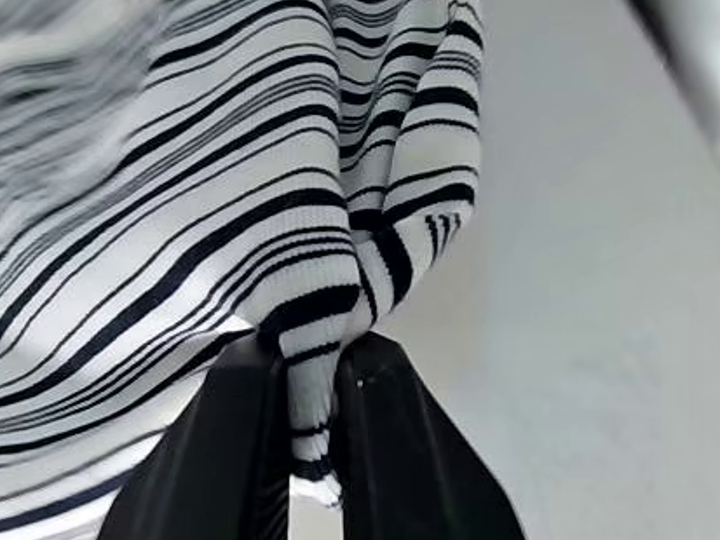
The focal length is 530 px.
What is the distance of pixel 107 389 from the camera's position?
121mm

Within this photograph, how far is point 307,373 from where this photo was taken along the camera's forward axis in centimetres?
7.9

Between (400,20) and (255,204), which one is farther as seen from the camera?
(400,20)

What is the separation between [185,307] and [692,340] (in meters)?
0.117

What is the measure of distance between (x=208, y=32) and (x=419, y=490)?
0.435 feet

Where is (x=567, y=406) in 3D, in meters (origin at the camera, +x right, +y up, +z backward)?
(0.049, -0.033, -0.126)

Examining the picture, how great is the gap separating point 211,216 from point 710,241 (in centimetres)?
12.0

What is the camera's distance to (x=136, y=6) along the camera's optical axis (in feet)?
0.574

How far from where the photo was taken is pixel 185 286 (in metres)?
0.108

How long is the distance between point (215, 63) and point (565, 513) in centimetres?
13.7

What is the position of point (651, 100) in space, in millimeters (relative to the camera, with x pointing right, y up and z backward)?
(80, 46, -155)

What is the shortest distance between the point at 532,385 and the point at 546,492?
0.081 feet

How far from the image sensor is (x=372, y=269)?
0.099 metres

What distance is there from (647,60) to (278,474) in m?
0.158

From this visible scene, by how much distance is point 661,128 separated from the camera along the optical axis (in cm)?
15.1

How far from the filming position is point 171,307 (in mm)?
111

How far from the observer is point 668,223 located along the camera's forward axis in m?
0.140

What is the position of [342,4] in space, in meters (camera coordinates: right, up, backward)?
(-0.005, 0.070, -0.148)

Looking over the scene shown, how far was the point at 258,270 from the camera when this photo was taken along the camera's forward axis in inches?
3.72
